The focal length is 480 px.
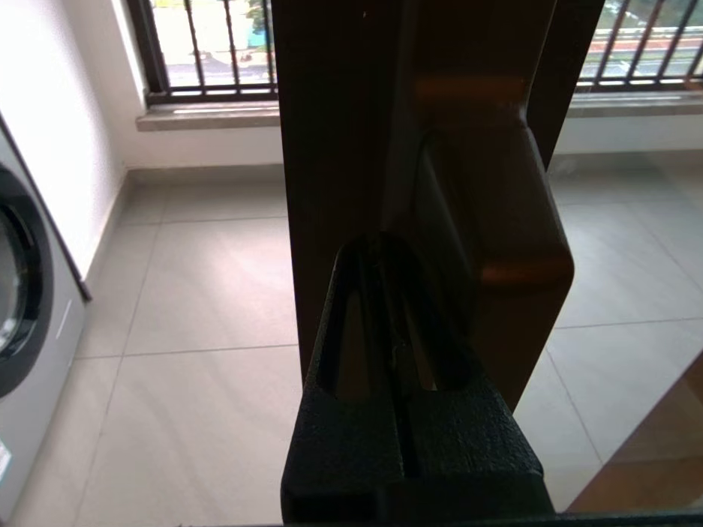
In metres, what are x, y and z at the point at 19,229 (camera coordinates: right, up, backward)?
(-0.740, 0.077, -1.042)

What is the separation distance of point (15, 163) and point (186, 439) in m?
0.77

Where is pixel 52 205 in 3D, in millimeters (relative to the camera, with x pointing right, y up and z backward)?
(-823, 158, -1288)

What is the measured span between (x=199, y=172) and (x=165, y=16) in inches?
22.99

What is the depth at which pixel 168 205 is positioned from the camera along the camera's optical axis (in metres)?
1.86

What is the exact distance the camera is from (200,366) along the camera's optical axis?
1.36 metres

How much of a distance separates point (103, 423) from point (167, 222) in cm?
81.0

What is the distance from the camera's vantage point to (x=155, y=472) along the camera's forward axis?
1.14 meters

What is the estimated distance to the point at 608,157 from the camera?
2186 millimetres

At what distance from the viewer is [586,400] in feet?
4.42

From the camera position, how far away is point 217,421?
1.24 meters

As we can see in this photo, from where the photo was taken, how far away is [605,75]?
207.1 centimetres

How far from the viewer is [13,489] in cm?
100.4

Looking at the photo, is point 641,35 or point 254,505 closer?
point 254,505

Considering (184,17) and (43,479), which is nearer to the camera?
(43,479)

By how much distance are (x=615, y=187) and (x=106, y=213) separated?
203.8 cm
